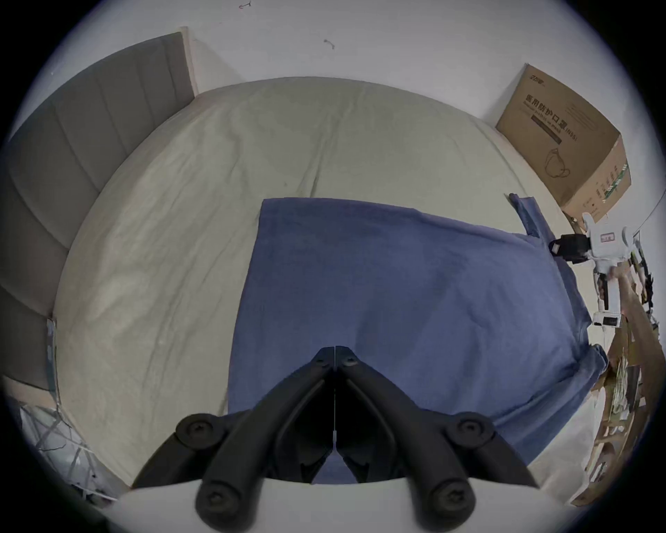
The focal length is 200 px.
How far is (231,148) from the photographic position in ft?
0.855

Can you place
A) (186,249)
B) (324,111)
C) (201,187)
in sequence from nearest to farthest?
(186,249)
(201,187)
(324,111)

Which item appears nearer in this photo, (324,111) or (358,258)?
(358,258)

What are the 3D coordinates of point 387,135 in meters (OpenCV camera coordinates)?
(0.104, -0.254, 0.316)

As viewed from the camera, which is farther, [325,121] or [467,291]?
[325,121]

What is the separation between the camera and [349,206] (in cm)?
21.6

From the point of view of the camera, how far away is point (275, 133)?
0.286 meters

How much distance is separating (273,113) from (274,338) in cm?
43.8

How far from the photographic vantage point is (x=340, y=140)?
0.285 m

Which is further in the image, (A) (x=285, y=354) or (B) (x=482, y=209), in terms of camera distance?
(B) (x=482, y=209)

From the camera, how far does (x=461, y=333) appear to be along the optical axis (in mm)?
164

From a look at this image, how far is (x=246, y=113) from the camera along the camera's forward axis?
0.333 m

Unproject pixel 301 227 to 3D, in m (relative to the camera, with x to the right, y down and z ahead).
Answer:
(-0.031, -0.039, 0.186)

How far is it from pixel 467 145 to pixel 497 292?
1.373 feet

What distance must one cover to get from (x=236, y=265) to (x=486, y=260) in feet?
0.951

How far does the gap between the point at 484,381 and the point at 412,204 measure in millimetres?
224

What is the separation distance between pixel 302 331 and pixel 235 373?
0.068 m

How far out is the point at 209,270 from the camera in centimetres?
16.9

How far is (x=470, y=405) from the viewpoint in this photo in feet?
0.426

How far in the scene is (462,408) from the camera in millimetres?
129

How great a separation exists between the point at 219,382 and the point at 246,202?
7.44 inches

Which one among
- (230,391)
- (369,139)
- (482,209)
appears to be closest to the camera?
(230,391)

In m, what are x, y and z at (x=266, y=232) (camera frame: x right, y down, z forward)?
(-0.068, -0.035, 0.191)
